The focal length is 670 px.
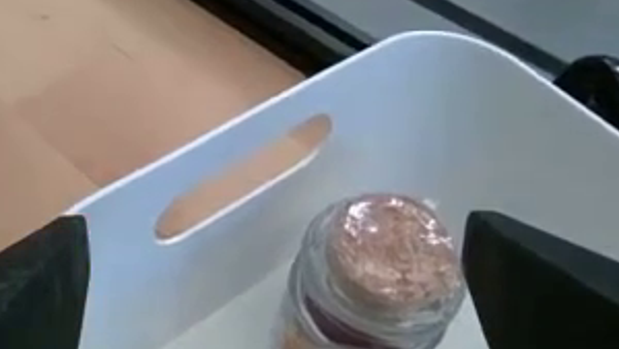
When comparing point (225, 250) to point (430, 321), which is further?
point (225, 250)

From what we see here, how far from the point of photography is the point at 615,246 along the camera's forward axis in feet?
0.584

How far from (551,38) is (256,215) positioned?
1.736 meters

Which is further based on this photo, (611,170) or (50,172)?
(50,172)

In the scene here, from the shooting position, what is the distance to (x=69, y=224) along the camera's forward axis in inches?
3.87

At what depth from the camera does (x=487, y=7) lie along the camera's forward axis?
71.33 inches

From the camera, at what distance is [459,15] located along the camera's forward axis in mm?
1773

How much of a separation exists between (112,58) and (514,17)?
66.03 inches

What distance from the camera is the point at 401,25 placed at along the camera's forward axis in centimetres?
171.0

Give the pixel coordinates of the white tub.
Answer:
(227,182)

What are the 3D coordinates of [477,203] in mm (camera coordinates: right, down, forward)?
(47, 8, 205)

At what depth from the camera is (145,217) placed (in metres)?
0.148

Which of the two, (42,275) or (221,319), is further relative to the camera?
(221,319)

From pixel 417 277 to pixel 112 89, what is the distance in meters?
0.161

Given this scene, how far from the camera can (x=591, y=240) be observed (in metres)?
0.183

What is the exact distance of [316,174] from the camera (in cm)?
19.4

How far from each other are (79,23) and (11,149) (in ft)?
0.252

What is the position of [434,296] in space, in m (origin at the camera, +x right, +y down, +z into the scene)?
(0.027, 0.027, 0.157)
